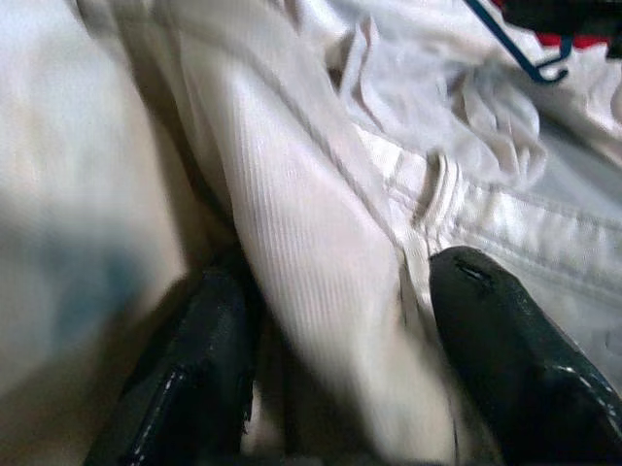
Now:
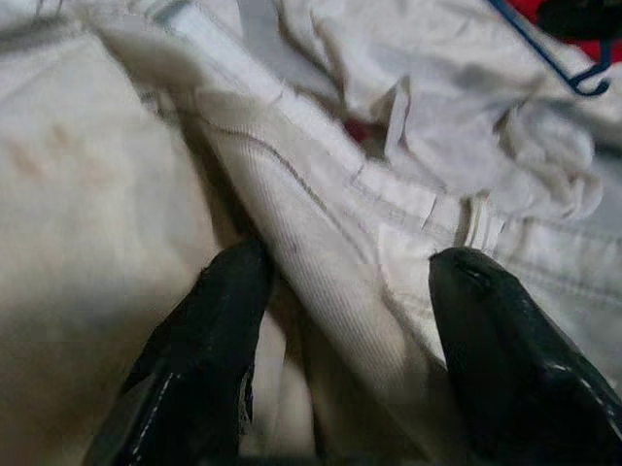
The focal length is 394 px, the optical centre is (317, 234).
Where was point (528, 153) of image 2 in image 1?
[481, 120]
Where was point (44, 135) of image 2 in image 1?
out of view
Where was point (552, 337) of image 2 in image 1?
on the gripper
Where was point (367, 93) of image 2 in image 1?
[322, 37]
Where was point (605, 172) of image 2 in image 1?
[548, 147]
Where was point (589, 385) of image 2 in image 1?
on the gripper
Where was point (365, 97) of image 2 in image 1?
[319, 41]
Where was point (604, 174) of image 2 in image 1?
[547, 149]
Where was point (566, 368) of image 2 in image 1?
on the gripper
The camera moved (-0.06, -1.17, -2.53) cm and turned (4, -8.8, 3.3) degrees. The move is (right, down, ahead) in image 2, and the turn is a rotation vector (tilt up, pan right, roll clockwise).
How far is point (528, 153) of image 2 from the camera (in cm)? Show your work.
In image 1: (481, 120)
Lens distortion: small
Corrected for the turn = (481, 120) rotated by (-4, 8.8, -3.3) degrees = (547, 130)
Disparity in y = 130 - 153 = -23 px
Pixels from centre = 130 - 234 = -104 px
Depth = (focal length · move down - pixels from centre · move ahead) / disparity = (394 · (-1.17) - (-104) · (-2.53)) / (-23) = (-460.98 - 263.12) / (-23) = -724.1 / (-23) = 31.5 cm
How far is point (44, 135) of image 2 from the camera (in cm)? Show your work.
In image 1: out of view, so can't triangulate
Depth ≈ 9.3 cm
